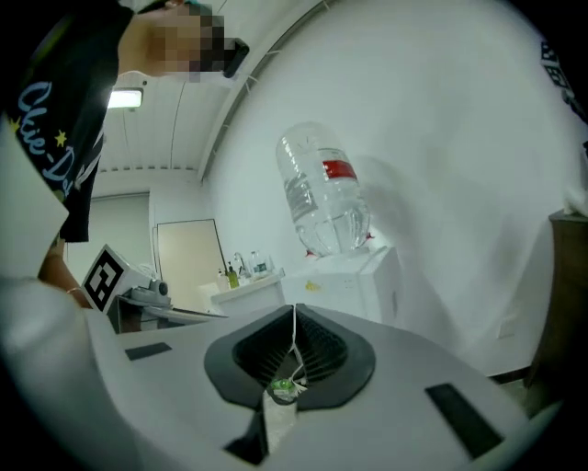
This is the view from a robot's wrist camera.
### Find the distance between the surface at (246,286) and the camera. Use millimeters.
718 millimeters

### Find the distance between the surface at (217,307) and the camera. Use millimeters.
626 millimeters

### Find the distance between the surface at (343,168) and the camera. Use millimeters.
345 millimeters

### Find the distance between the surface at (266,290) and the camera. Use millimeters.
796 millimeters

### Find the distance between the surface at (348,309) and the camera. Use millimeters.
262 millimeters

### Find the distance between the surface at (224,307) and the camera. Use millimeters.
644 millimeters

